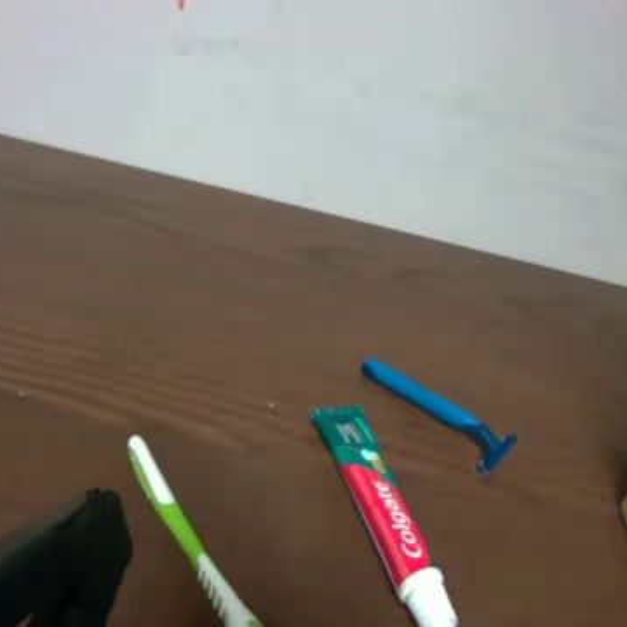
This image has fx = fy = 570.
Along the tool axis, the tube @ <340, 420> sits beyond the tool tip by 0.202 meters.
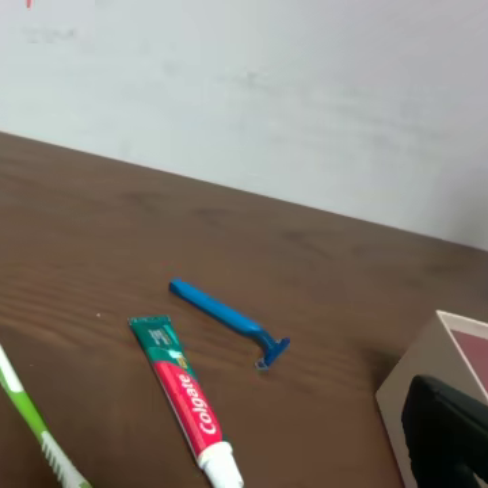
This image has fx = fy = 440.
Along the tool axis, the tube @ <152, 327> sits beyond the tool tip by 0.202 meters.
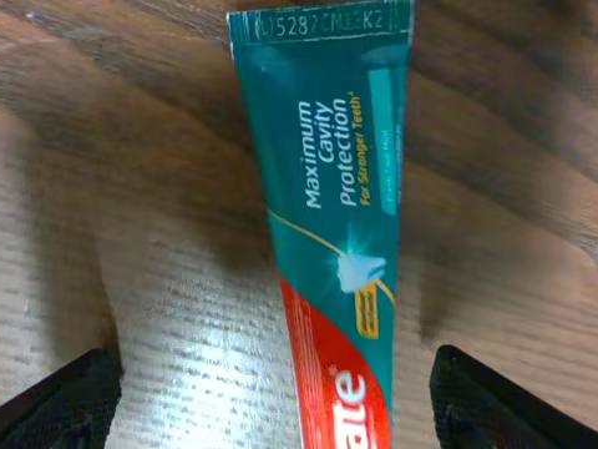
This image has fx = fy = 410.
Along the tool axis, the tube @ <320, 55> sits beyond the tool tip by 0.009 meters.
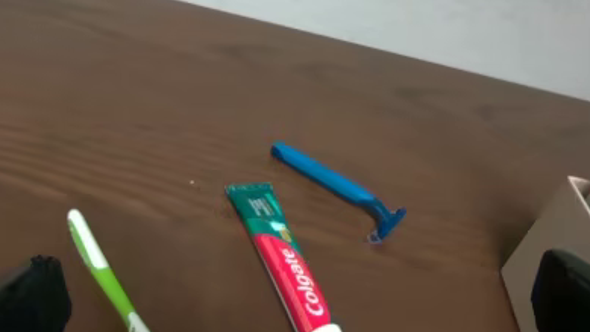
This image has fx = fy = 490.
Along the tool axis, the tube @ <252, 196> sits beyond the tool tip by 0.202 meters.
